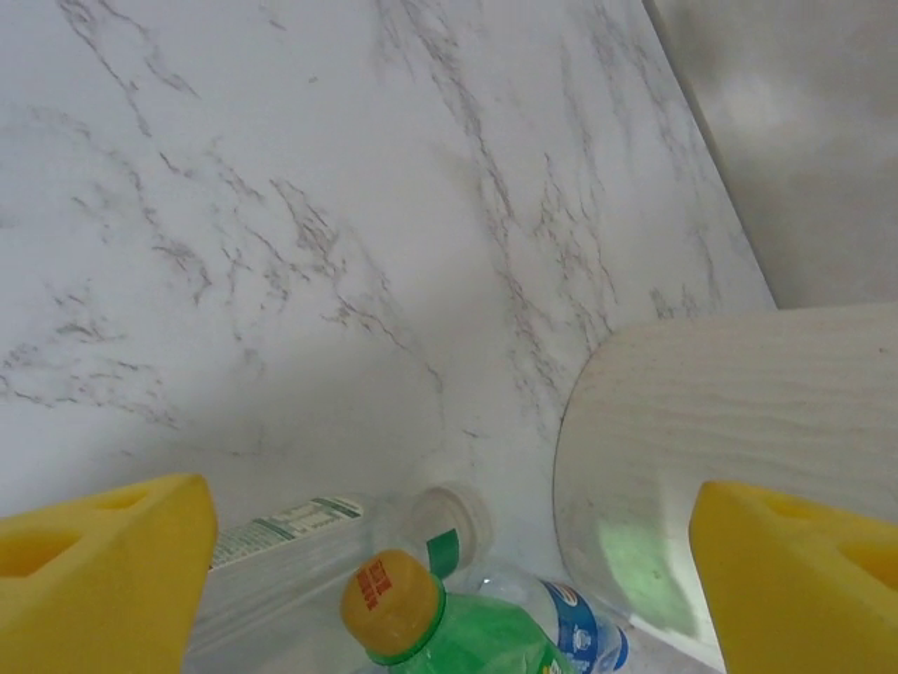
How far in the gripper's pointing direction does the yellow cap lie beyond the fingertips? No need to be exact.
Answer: 4 cm
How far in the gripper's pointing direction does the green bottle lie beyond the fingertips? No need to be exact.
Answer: 4 cm
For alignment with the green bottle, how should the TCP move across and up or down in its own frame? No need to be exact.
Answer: 1 cm left, then 9 cm down
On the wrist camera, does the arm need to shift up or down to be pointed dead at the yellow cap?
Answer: down
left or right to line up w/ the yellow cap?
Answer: left
